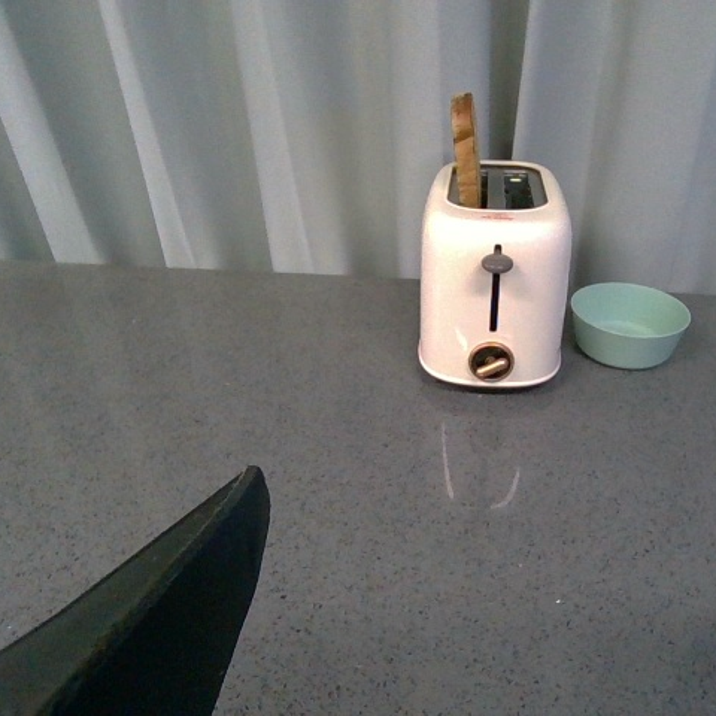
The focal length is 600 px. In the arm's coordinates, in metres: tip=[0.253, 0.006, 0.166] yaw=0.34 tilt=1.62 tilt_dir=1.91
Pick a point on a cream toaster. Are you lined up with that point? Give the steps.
Cream toaster: pixel (495, 260)
Spot straight below the gripper: below the image
Offset right in the image: about 0.032 m
Offset up in the image: about 0.362 m
Image right, in the arm's axes = (cos(yaw), sin(yaw)) = (cos(0.34), sin(0.34)) = (0.943, 0.333)
Image up, in the arm's axes = (-sin(yaw), cos(yaw)) = (-0.333, 0.943)
Move = offset right * image right + offset up * image up = 0.032 * (0.943, 0.333) + 0.362 * (-0.333, 0.943) = (-0.090, 0.352) m
Target = tip + move = (0.253, 0.006) + (-0.090, 0.352) = (0.163, 0.358) m
Distance to move = sqrt((-0.090)^2 + 0.352^2) = 0.363 m
Lined up (within 0.02 m)? 0.363 >= 0.02, so no
